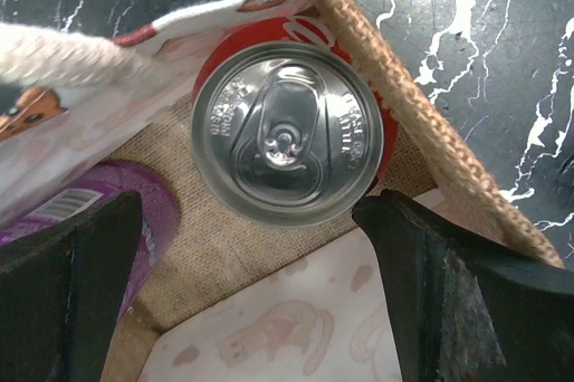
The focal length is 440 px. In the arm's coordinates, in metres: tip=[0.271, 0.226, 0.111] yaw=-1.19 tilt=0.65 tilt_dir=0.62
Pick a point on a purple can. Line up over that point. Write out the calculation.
Purple can: at (109, 178)
Spot straight below the gripper: (257, 197)
Offset right in the image ≈ -0.089 m
Offset up in the image ≈ -0.018 m (measured parallel to the ground, though from here the point appears above the landing spot)
Image right, in the arm's axes = (cos(yaw), sin(yaw)) = (cos(-1.19), sin(-1.19)) = (0.372, -0.928)
Image up, in the arm's axes = (-sin(yaw), cos(yaw)) = (0.928, 0.372)
Move = offset right × image right + offset up × image up = -0.089 × (0.372, -0.928) + (-0.018) × (0.928, 0.372) = (-0.050, 0.076) m
New position = tip + move = (0.271, 0.226) + (-0.050, 0.076) = (0.221, 0.302) m
Distance to move = √((-0.050)² + 0.076²) = 0.091 m
Lined up before the move (within 0.02 m)? 0.091 ≥ 0.02, so no
